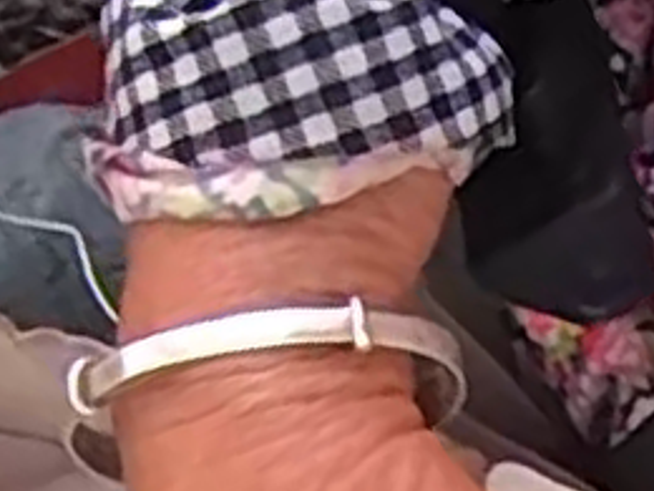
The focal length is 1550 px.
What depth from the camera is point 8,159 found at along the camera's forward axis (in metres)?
0.399

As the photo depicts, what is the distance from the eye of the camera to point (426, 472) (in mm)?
215

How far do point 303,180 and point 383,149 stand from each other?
0.013 metres

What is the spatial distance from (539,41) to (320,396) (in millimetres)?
92

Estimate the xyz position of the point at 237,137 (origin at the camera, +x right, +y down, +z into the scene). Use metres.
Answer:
(-0.013, -0.016, 0.232)

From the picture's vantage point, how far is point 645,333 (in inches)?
11.53

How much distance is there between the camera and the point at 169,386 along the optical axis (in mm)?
224

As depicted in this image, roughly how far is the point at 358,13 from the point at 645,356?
10.2cm

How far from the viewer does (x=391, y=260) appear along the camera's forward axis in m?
0.238

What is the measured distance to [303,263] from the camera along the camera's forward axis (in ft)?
0.748

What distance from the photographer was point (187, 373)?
222 millimetres

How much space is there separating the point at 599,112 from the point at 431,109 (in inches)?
2.03

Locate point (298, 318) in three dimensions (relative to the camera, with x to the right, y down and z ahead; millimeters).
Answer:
(-4, 10, 223)

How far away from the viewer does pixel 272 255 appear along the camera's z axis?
0.744ft

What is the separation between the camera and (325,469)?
211mm

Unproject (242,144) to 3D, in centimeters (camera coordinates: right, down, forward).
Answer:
(-1.3, -1.5, 23.2)

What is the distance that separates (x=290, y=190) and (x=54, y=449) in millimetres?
154

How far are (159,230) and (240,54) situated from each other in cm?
3.0
